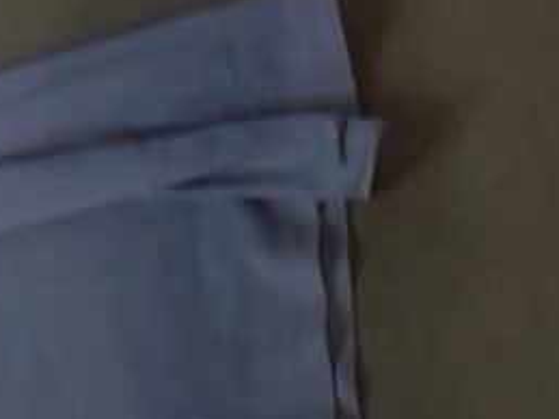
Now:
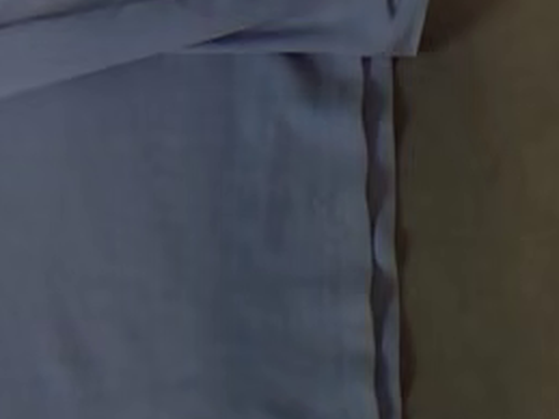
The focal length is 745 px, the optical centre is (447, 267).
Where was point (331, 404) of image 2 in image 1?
out of view
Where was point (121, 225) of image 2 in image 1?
[96, 366]
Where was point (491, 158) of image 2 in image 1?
[444, 294]
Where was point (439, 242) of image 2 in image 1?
[398, 378]
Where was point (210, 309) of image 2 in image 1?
out of view
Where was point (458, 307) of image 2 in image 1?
out of view
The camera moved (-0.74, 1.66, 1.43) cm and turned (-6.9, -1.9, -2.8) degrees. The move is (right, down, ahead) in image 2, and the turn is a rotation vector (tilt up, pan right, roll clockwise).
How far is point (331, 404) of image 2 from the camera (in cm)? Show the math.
Same point in image 1: out of view, so can't triangulate
Depth ≈ 26.0 cm
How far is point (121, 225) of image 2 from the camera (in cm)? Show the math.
Same point in image 1: (96, 366)
Lens distortion: too large to triangulate
Depth ≈ 27.7 cm
